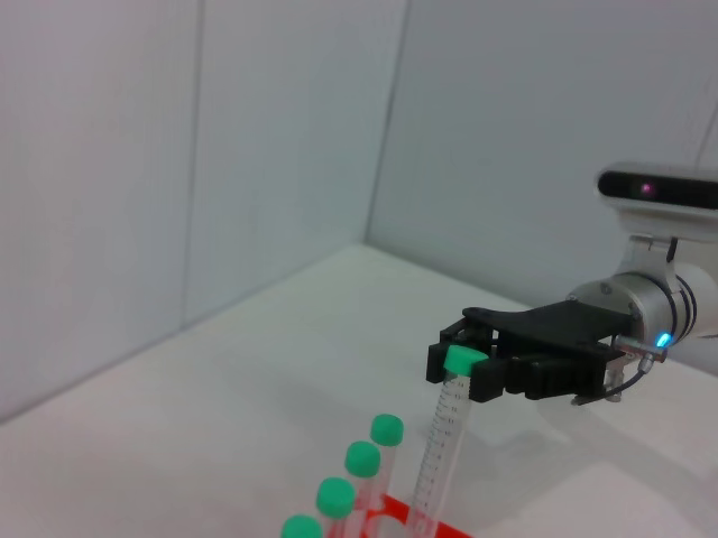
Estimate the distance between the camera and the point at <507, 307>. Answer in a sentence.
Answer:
The estimated depth of the point at <507, 307> from the camera is 86.9 centimeters.
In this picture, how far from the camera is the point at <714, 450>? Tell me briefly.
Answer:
The point at <714, 450> sits 67.7 centimeters from the camera.
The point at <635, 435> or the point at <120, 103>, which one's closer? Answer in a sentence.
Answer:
The nearer to the camera, of the point at <120, 103> and the point at <635, 435>, is the point at <120, 103>.
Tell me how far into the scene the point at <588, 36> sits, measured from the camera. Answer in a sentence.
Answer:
The z-distance from the camera to the point at <588, 36> is 76.7 centimeters.
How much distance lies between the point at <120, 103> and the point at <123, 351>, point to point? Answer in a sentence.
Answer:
As the crow flies, the point at <120, 103> to the point at <123, 351> is 23.5 centimeters.
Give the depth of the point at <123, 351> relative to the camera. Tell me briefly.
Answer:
The point at <123, 351> sits 64.2 centimeters from the camera.
